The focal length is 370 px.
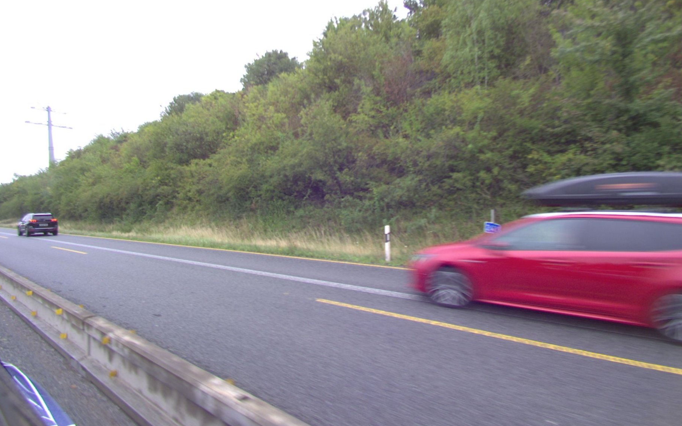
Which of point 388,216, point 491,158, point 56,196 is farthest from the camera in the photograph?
point 56,196

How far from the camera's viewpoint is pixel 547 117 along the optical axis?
11.5m

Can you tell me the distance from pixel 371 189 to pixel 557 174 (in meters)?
6.32

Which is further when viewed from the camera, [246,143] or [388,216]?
[246,143]

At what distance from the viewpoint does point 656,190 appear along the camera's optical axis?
964 cm

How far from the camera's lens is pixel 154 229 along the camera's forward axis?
975 inches

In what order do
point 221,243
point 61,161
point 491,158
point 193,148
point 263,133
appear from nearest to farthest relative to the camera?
point 491,158
point 221,243
point 263,133
point 193,148
point 61,161

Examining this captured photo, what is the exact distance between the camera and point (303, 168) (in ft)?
59.1

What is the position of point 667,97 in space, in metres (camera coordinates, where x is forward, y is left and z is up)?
(9.45, -8.14, 2.80)

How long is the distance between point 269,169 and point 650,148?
13325mm

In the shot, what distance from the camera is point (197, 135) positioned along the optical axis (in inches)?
1035

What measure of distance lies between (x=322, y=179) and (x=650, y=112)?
10895mm

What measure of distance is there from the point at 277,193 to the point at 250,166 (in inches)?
127

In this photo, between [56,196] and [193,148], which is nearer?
[193,148]

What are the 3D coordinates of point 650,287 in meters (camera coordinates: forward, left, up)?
(4.07, -3.31, -0.77)

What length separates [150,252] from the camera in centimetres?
1452

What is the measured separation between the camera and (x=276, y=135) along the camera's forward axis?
20.2 metres

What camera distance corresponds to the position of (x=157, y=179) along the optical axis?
2846 centimetres

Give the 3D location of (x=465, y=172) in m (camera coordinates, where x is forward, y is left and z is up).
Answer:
(12.79, -4.24, 1.34)

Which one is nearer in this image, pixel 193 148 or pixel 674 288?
pixel 674 288

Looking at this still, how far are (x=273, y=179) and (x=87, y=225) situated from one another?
1075 inches

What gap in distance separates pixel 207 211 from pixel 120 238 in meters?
5.68

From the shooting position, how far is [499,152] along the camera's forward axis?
13161 millimetres
